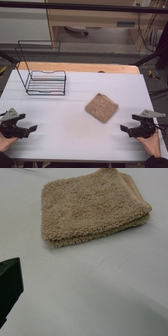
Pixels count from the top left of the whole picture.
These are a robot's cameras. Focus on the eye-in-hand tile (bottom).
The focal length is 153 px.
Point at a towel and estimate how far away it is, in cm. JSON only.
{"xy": [92, 206], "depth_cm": 19.3}
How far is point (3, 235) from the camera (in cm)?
22.3
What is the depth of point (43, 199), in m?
0.22
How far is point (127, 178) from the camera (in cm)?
21.7
